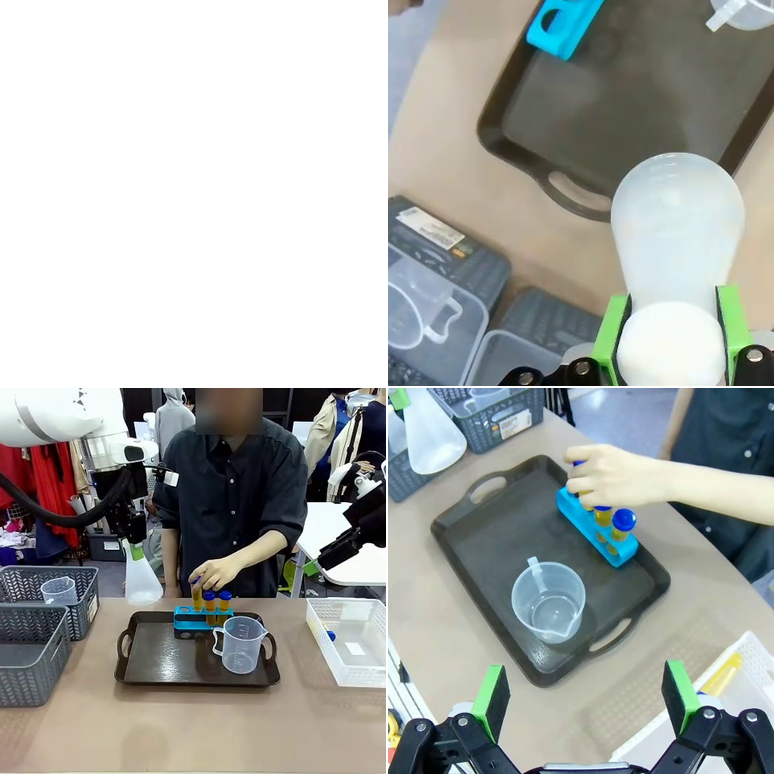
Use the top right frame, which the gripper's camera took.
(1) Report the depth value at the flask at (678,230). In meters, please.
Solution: 0.167 m
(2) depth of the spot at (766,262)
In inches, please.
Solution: 17.8 in
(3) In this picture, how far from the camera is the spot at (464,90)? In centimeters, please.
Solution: 45.1 cm
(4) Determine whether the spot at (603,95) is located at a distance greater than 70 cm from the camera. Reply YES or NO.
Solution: NO
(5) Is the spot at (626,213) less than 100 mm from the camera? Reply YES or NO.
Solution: NO
